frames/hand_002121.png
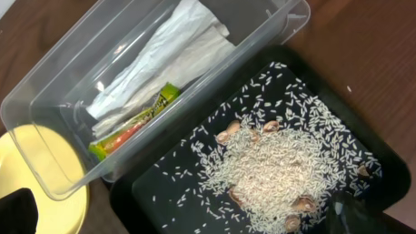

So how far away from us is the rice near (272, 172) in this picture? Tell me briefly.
The scene depth at the rice near (272, 172) is 34.1 cm.

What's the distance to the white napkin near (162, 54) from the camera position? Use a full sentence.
From the viewpoint of this photo, the white napkin near (162, 54) is 35.4 cm away.

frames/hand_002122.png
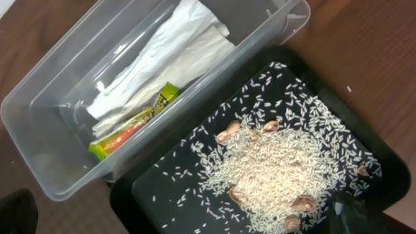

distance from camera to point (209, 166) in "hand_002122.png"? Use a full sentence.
In camera coordinates, point (209, 166) in "hand_002122.png" has a depth of 35.7 cm.

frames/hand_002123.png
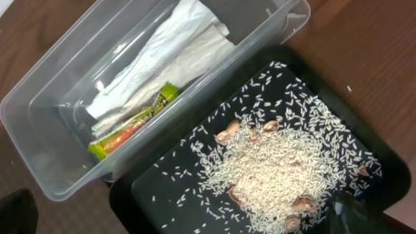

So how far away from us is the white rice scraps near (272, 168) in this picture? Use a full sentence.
Relative to the camera, the white rice scraps near (272, 168) sit at a depth of 34.0 cm.

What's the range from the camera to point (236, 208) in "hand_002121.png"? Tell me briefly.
Point (236, 208) in "hand_002121.png" is at a depth of 35.0 cm.

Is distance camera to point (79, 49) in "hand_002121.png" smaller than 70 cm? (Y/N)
Y.

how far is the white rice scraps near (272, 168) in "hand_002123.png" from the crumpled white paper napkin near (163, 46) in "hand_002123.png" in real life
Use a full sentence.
Between the crumpled white paper napkin near (163, 46) in "hand_002123.png" and the white rice scraps near (272, 168) in "hand_002123.png", the distance is 19.1 cm.

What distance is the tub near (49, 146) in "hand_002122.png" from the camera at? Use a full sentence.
The distance between the lens and the tub near (49, 146) in "hand_002122.png" is 32.6 cm.

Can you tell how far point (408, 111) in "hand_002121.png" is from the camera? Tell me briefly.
The scene depth at point (408, 111) in "hand_002121.png" is 31.7 cm.

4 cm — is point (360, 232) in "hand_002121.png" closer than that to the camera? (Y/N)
N.

